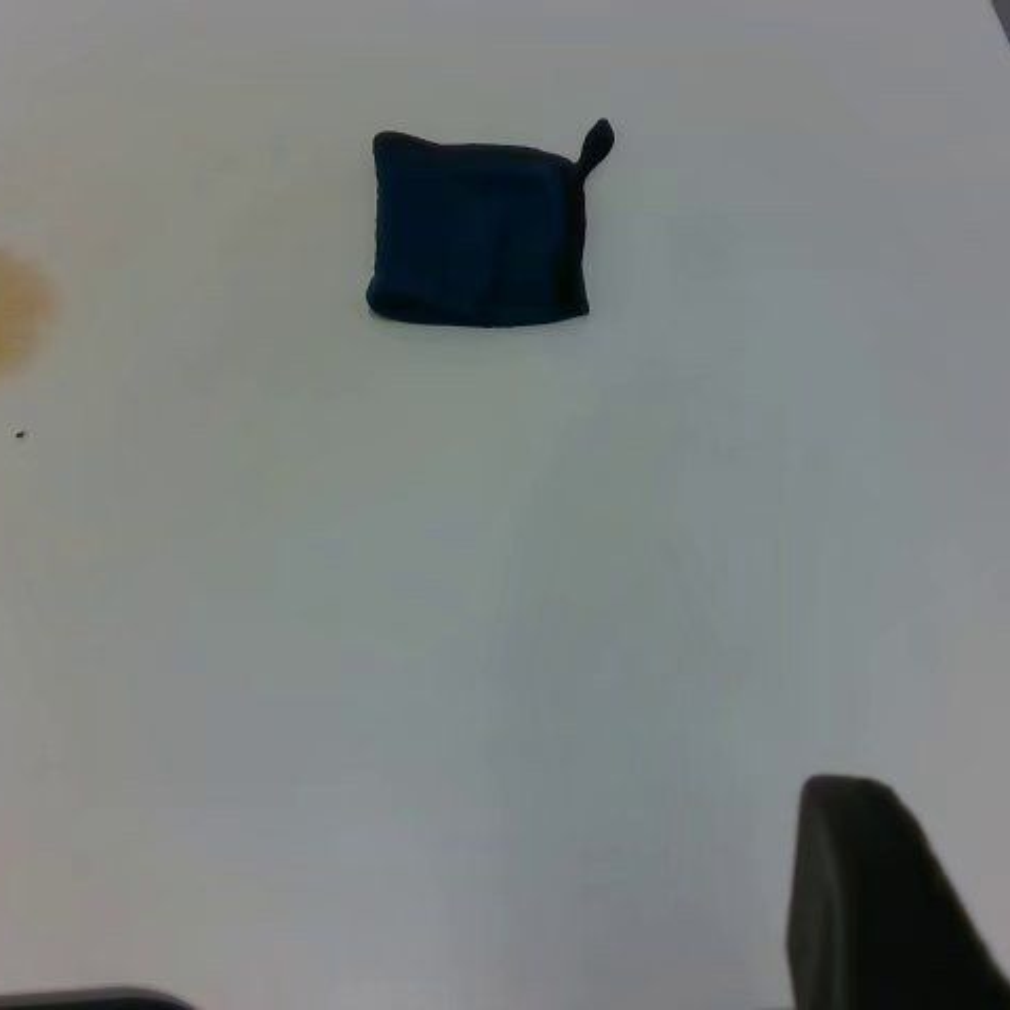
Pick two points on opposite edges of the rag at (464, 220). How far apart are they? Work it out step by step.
True span ~ 10.5 cm
Edges: (376, 217), (586, 226)
Span in pixels = sqrt((586 - 376)**2 + (226 - 217)**2) = 210 px
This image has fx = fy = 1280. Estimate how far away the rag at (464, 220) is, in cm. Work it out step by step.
Depth = focal length * true span / span in pixels = 1280 * 10.5 / 210 = 64.0 cm
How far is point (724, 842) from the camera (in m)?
0.474
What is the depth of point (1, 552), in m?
0.543
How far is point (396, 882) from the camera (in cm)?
46.7
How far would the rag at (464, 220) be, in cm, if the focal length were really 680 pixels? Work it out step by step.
Depth = focal length * true span / span in pixels = 680 * 10.5 / 210 = 34.0 cm
